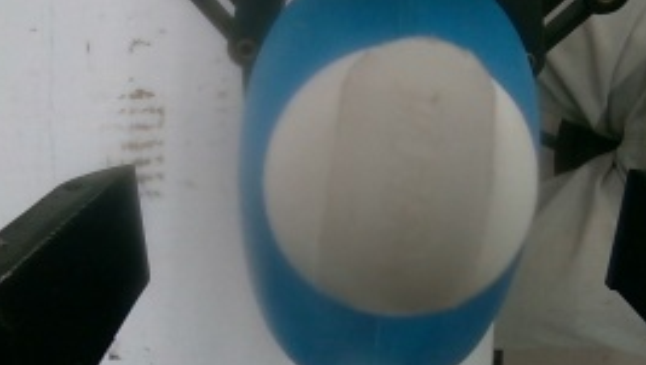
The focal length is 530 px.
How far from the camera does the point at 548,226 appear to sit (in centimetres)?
49.0

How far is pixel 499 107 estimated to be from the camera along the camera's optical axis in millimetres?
62

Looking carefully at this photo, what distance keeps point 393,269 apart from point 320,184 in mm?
14

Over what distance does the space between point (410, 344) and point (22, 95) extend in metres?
0.352

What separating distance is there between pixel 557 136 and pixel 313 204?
1.891 feet

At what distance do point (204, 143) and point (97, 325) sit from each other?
0.891 feet

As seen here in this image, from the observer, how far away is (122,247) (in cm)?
9.1

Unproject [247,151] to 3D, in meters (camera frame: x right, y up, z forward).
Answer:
(-0.011, 0.005, 0.078)

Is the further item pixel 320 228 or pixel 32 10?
pixel 32 10

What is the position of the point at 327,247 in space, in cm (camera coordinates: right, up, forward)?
(0.1, -0.8, 6.7)

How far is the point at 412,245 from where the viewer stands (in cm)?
6.4

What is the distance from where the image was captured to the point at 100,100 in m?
0.349

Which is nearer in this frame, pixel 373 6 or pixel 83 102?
pixel 373 6

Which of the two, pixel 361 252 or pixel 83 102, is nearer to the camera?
pixel 361 252

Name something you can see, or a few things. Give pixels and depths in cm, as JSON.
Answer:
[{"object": "white cap", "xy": [398, 172], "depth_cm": 6.2}]

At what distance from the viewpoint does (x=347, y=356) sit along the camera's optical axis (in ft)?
0.303

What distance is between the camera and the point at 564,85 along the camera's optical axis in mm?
476

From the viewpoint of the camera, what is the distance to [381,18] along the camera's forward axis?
7.2 cm
